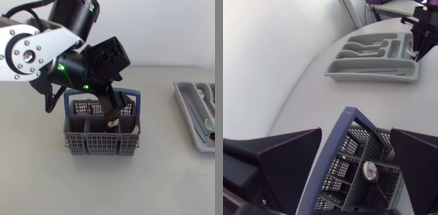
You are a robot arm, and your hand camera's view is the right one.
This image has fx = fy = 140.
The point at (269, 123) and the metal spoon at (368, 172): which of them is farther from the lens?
point at (269, 123)

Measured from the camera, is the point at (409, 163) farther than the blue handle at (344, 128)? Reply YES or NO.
NO

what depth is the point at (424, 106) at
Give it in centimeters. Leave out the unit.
30.7

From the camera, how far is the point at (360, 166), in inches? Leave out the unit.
8.5

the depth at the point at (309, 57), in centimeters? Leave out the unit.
81.7

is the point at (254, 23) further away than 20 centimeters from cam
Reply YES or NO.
YES

